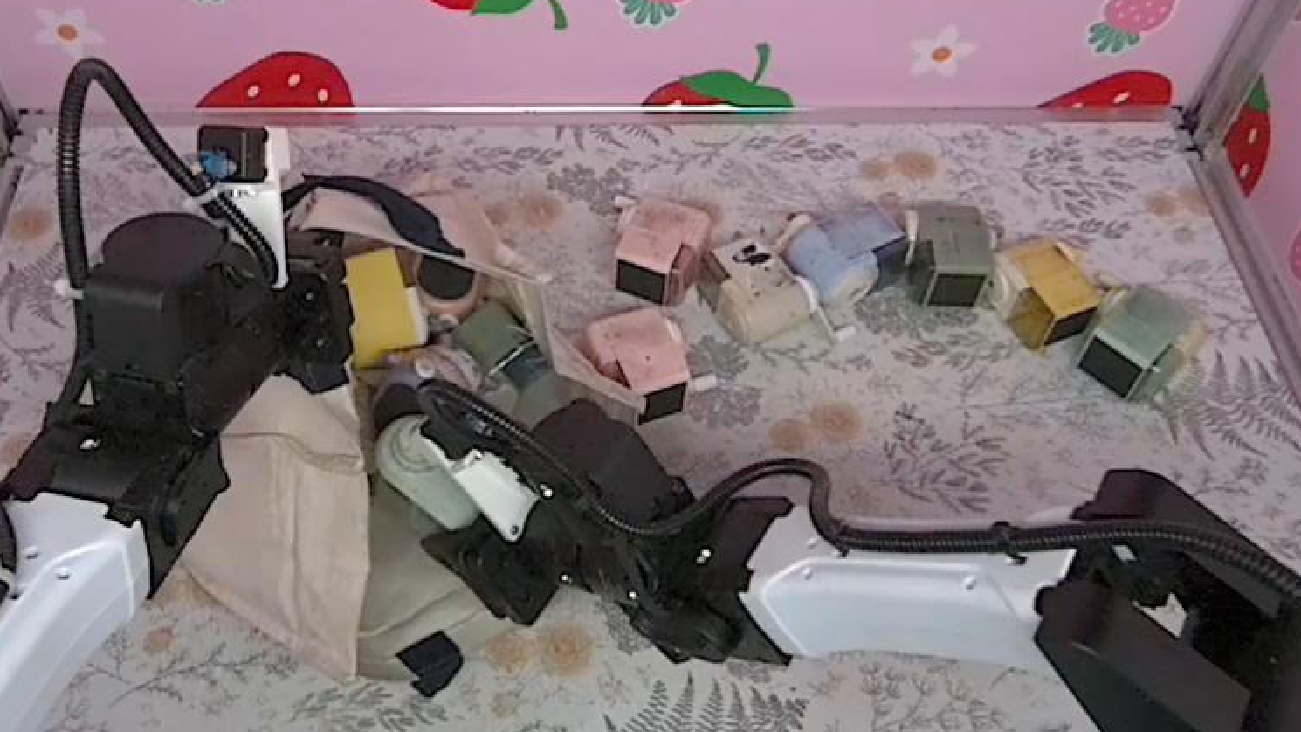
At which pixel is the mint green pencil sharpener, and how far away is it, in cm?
(1144, 345), 100.6 cm
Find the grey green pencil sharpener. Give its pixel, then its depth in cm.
(952, 250), 106.2 cm
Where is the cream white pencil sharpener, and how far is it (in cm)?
(762, 296), 105.4 cm
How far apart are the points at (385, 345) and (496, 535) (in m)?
0.215
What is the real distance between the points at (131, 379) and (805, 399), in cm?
59.4
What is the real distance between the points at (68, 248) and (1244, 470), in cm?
88.9
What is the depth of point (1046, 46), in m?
1.213
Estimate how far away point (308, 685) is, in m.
0.873
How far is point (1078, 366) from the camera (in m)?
1.051
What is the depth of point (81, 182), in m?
0.582
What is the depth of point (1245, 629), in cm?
51.1
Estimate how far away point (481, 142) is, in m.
1.219
